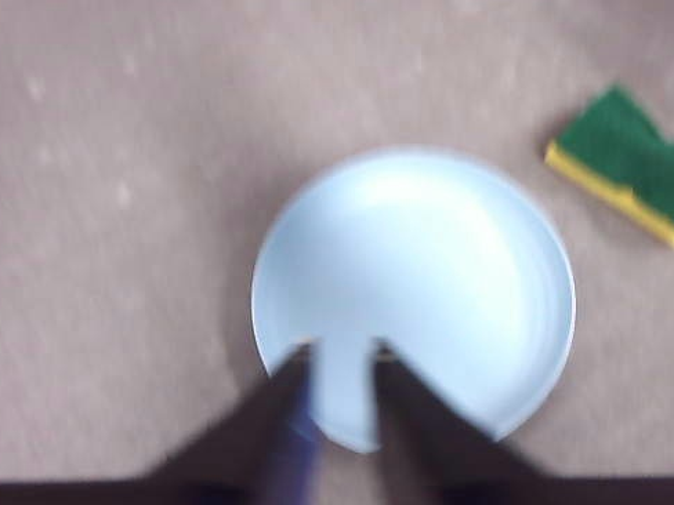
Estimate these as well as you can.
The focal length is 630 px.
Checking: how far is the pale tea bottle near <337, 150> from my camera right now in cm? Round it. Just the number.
not in this picture
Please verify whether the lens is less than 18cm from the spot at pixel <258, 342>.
nope
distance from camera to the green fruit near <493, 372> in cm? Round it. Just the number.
not in frame
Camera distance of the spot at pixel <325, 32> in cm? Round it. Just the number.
53
